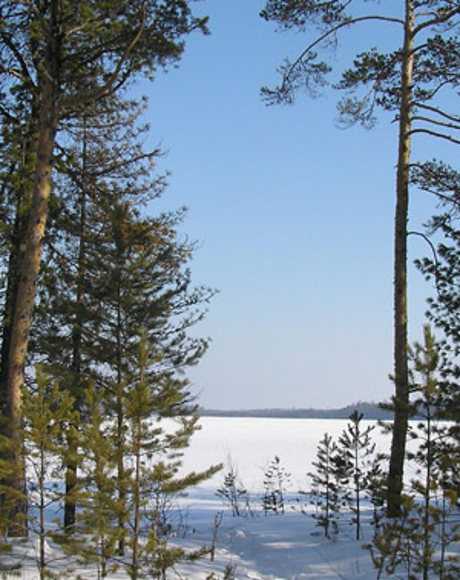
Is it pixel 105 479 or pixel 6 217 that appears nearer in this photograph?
pixel 105 479

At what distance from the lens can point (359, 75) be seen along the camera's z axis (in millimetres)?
13301

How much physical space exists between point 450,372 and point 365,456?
3.29 meters

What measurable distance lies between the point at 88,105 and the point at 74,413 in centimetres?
616

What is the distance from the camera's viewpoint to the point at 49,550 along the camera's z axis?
9.35 meters

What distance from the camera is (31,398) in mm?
6547

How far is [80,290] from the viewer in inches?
477

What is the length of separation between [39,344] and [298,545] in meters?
7.84

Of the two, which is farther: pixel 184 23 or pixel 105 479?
pixel 184 23

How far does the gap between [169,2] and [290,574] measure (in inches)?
425

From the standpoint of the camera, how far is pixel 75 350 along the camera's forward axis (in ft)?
40.9

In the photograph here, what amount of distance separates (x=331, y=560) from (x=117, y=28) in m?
10.8

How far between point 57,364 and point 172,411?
4.53 m

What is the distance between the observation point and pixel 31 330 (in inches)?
497

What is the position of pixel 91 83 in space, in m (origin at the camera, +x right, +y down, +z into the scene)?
(-2.39, -3.52, 10.38)

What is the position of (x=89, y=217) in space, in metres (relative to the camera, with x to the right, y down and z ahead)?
(-3.18, -1.62, 13.40)

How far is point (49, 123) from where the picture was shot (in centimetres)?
952

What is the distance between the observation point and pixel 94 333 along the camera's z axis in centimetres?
1162

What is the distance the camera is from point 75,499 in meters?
5.94

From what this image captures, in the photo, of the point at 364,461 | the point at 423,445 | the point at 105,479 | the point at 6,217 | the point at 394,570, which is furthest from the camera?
the point at 364,461

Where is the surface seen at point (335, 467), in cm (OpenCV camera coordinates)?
(279, 473, 1549)

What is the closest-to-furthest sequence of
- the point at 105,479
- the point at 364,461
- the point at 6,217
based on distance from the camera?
1. the point at 105,479
2. the point at 6,217
3. the point at 364,461

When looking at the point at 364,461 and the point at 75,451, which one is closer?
the point at 75,451
